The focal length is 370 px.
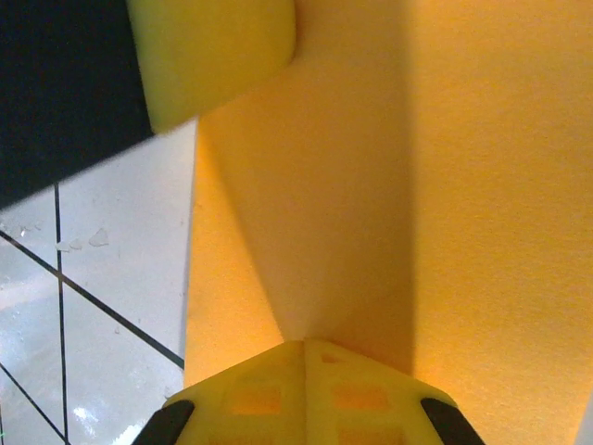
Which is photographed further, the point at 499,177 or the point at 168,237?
the point at 168,237

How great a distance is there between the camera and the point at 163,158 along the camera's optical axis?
0.115 meters

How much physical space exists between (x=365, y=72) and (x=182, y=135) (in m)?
0.059

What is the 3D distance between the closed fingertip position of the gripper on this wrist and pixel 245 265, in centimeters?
3.0

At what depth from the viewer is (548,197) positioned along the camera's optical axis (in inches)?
2.38

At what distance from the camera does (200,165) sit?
0.349 feet

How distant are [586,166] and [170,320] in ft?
0.398

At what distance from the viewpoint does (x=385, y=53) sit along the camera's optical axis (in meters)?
0.072

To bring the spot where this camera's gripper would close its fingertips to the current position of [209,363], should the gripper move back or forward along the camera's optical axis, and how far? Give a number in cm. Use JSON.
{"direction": "forward", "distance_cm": 2.6}

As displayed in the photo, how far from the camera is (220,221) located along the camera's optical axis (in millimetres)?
106

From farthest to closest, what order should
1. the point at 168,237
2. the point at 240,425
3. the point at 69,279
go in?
the point at 69,279 → the point at 168,237 → the point at 240,425

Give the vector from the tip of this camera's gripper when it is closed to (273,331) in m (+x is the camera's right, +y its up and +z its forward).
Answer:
(-0.008, 0.006, 0.007)

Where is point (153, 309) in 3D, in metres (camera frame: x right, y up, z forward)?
(-0.052, -0.030, 0.132)

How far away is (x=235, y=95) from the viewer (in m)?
0.068

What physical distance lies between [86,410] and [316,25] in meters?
0.200

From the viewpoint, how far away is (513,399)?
0.225ft

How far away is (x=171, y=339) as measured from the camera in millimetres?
128

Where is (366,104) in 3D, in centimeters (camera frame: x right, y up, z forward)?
(1.5, 2.5, 7.6)

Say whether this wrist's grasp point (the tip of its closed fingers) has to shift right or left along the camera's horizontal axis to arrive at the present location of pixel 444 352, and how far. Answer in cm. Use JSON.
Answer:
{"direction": "right", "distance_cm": 2.8}

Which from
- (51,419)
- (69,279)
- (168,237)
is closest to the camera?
(168,237)

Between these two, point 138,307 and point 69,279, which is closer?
point 138,307

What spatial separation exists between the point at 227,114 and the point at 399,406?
79 mm

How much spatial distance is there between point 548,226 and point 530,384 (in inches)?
1.16

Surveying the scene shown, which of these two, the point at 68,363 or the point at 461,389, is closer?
the point at 461,389

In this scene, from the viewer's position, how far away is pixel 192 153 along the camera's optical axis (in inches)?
4.23

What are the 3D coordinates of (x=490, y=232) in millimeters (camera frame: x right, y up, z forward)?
(35, -1, 66)
